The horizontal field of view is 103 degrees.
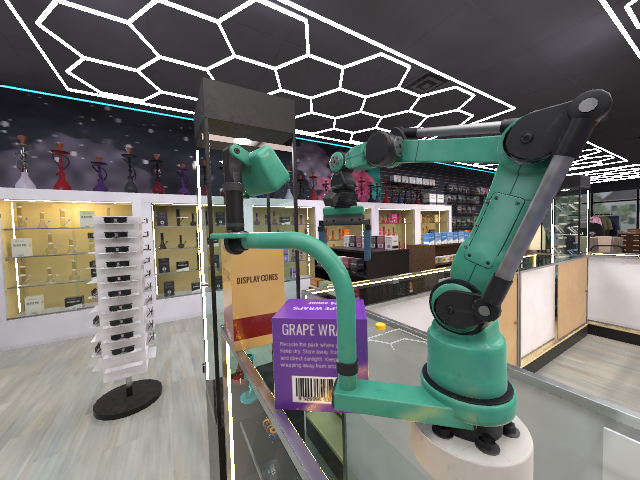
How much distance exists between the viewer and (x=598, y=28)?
2610 mm

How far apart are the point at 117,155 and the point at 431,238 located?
16.755 ft

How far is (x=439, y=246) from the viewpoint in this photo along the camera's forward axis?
15.008 ft

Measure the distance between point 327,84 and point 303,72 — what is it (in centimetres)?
41.7

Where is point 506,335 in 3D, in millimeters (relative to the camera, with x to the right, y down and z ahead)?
(1442, 738, 1978)

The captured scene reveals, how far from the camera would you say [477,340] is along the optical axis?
30.6 cm

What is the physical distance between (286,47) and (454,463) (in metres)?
3.434

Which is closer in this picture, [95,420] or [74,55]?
[95,420]

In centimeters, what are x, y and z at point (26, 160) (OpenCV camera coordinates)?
(-389.6, -105.5, 339.7)

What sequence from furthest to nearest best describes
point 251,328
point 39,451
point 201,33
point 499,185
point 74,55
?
point 74,55, point 201,33, point 39,451, point 251,328, point 499,185

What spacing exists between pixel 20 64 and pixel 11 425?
3.703 m

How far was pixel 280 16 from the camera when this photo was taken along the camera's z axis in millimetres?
2359

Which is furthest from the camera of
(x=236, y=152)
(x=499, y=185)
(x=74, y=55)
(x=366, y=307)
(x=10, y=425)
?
(x=74, y=55)

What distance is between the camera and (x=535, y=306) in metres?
2.328

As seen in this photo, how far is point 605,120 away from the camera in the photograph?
4982 mm

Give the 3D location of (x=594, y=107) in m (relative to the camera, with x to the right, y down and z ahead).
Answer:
(0.219, -0.106, 0.204)

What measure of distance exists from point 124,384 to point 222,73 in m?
3.476

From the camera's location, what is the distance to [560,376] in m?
2.183

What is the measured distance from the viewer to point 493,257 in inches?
11.59

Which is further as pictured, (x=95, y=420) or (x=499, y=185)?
(x=95, y=420)

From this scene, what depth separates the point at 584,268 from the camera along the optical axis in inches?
113.67

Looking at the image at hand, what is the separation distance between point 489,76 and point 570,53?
788mm
